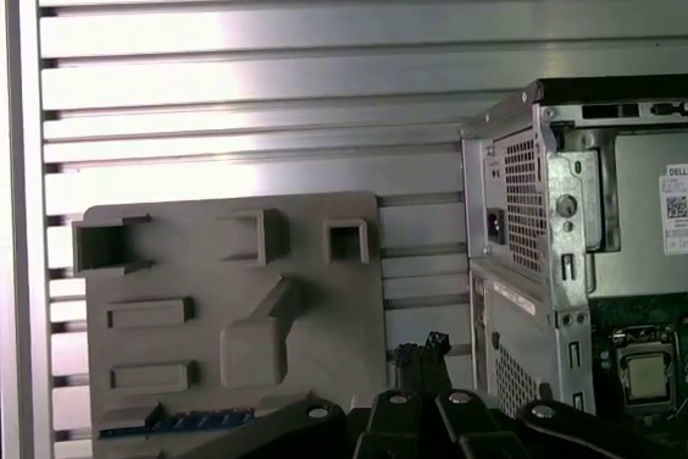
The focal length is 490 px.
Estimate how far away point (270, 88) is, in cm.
37.2
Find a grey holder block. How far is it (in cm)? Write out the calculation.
Pixel: (253, 344)
Edge pixels: (228, 326), (285, 338)
Apparent size = sqrt((285 - 228)^2 + (338 - 326)^2) = 58 px
Physical size: about 2.7 cm
Distance = focal length * physical size / apparent size = 490 * 2.7 / 58 = 22.8 cm
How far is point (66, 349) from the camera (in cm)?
35.5
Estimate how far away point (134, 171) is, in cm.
36.4
